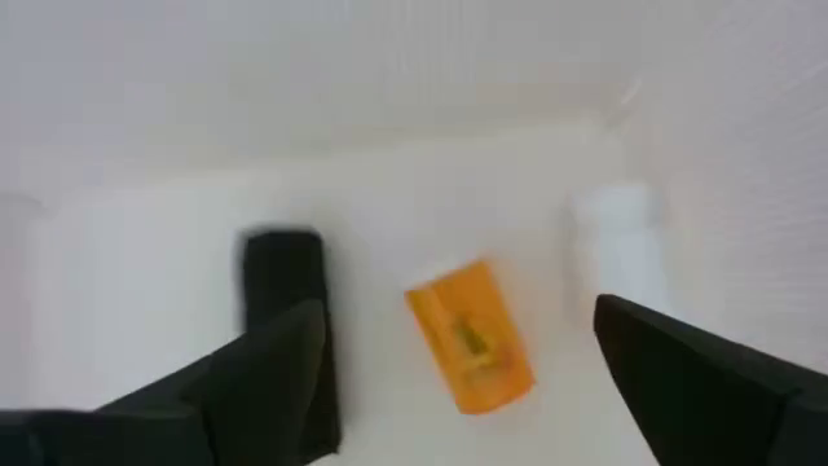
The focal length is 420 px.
[request] Advance the TCP 0.06 m along its approach direction: would it remain short of the orange bottle at pixel column 468, row 335?
[reply] Yes.
[request] Which way in the onboard image, up or down, gets the tool pointing at the orange bottle at pixel column 468, row 335? Tell me briefly.
[reply] Needs to go down.
[request] Figure out whether the orange bottle at pixel column 468, row 335 lies left or right of the hand. Tell me briefly.
[reply] Right!
